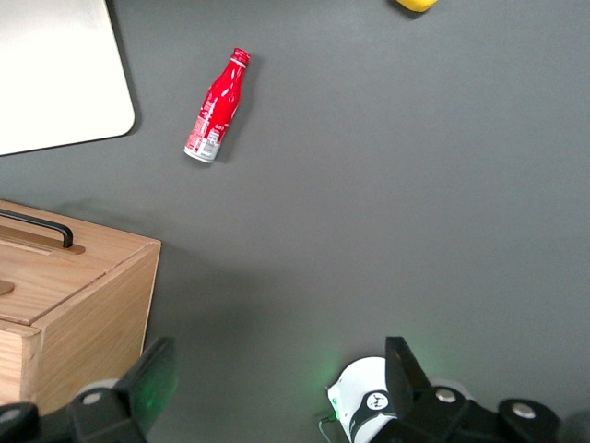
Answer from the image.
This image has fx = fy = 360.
Tell me how wide the bottle is.
A. 0.100 m
B. 0.052 m
B
Roughly how long would you say the bottle is?
A. 0.187 m
B. 0.105 m
A
Estimate the distance from the camera to the bottle.
A. 0.569 m
B. 1.080 m
A
